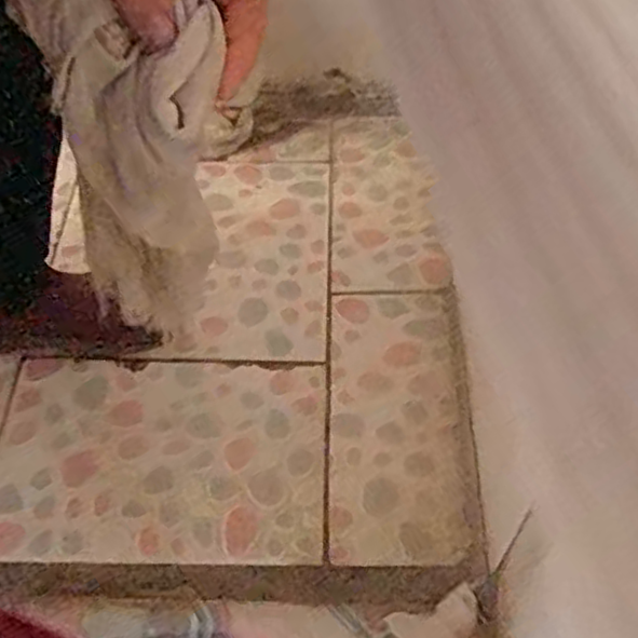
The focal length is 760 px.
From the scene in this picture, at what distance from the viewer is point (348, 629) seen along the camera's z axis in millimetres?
572

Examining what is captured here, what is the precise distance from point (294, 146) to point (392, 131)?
12.2cm

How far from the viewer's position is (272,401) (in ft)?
2.344

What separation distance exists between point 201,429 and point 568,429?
1.098 ft

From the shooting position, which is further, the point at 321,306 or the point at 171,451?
the point at 321,306

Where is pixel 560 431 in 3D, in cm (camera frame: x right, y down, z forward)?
(22.0, 10.2, 67.8)

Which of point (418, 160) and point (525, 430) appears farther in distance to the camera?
point (418, 160)

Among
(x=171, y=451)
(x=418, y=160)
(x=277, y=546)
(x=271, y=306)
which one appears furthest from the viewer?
(x=418, y=160)

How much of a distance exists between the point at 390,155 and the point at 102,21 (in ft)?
2.130

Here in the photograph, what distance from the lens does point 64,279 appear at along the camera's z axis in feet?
2.405

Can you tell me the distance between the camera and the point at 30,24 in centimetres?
31.6

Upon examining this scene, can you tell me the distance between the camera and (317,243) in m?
0.846

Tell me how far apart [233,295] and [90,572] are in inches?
12.39

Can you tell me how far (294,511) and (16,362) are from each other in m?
0.312

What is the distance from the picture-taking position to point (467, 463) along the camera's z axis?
0.656m

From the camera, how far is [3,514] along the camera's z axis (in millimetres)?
642

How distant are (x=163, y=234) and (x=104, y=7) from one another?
4.09 inches

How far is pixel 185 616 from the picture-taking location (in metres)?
0.583

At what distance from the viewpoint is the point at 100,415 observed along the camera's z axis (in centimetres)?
70.7

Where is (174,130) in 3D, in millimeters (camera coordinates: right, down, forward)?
(-56, -73, 300)

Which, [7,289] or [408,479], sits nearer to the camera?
[408,479]

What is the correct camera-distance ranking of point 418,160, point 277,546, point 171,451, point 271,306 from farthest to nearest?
point 418,160
point 271,306
point 171,451
point 277,546

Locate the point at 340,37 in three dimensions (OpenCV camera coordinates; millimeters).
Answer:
(27, -346, 960)
